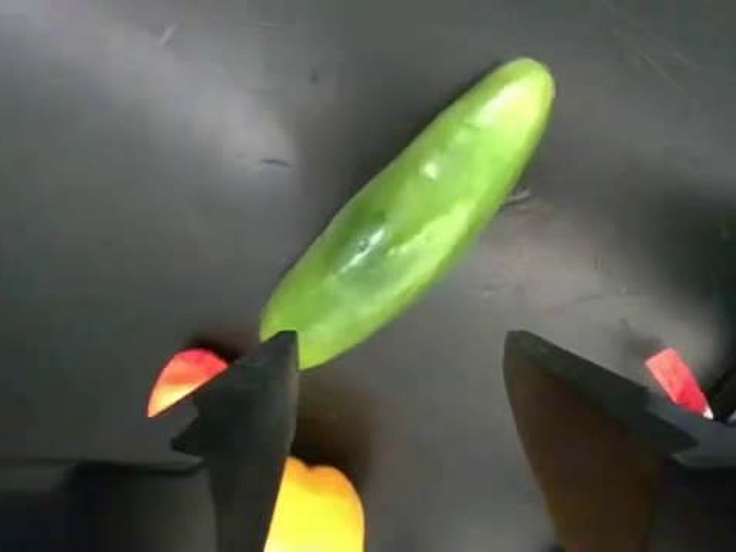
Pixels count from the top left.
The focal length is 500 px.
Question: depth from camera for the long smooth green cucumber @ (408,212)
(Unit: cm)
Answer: Around 19 cm

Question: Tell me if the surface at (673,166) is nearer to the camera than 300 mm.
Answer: Yes

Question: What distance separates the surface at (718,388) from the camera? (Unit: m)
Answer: Around 0.24 m

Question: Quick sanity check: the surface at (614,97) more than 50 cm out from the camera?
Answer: No

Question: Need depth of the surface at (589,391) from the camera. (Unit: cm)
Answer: Around 8 cm

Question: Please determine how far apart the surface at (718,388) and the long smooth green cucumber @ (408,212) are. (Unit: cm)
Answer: Around 18 cm

